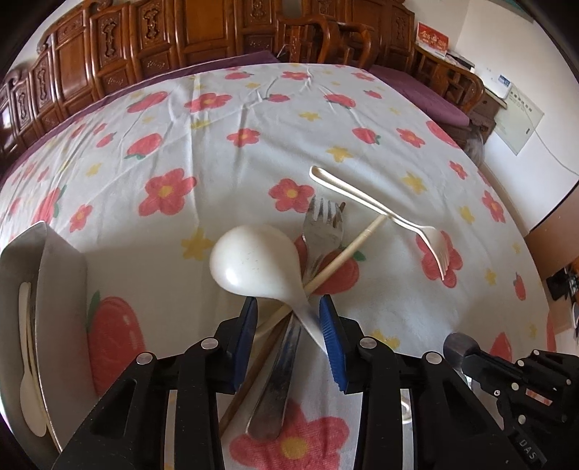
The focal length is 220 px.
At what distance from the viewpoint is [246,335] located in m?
0.091

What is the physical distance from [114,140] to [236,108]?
17.9 cm

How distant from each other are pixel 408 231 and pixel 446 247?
0.036 m

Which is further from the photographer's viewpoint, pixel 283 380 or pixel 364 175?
pixel 364 175

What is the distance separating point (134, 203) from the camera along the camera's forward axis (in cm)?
16.1

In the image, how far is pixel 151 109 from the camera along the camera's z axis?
0.809 ft

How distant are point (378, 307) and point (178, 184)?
186mm

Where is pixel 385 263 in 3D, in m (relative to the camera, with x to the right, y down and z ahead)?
(0.070, 0.012, 0.151)

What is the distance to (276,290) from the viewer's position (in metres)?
0.118

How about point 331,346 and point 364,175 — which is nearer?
point 331,346

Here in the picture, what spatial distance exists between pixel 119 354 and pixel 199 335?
0.212 feet

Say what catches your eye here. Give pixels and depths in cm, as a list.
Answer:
- flowered cloth (217, 145): 20.1 cm

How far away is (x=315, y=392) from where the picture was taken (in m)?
0.108

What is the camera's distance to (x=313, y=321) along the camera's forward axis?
0.122 metres

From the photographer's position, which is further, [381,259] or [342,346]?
[381,259]

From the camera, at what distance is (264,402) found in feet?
0.336

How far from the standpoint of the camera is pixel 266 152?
0.198 metres

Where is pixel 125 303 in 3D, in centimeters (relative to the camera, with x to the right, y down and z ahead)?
(-11.4, 4.0, 12.1)
